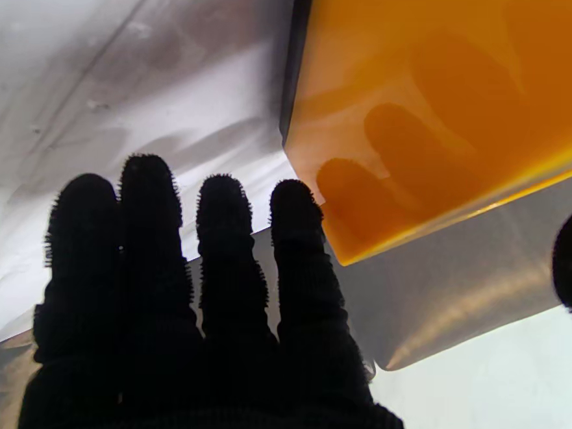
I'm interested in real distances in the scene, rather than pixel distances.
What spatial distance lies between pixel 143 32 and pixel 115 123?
4.0cm

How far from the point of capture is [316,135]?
5.10 inches

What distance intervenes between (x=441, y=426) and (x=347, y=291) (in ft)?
0.47

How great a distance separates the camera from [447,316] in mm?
367

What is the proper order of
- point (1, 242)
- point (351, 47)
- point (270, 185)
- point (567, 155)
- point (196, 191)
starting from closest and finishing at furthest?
1. point (567, 155)
2. point (351, 47)
3. point (1, 242)
4. point (196, 191)
5. point (270, 185)

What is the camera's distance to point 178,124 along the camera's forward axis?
139 mm

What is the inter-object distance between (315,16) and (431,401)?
0.36 m

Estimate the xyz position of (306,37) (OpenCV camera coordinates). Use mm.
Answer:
(6, -54, 111)

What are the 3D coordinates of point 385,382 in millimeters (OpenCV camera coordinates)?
(93, 160, 353)

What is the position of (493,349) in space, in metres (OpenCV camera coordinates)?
(0.194, 0.128, 0.363)

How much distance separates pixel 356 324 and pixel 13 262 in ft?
0.99

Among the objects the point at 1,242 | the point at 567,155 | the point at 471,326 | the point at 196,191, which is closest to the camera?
the point at 567,155

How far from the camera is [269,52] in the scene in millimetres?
123

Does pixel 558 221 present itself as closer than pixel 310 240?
No

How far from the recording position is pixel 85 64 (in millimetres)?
91

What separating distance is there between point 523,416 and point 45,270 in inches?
16.60

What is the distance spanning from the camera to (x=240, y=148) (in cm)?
18.4

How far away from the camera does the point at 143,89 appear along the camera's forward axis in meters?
0.11

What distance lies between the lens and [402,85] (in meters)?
0.09

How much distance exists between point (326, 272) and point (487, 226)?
33.1 cm

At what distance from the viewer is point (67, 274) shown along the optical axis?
8.6cm

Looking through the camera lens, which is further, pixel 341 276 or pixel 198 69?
pixel 341 276
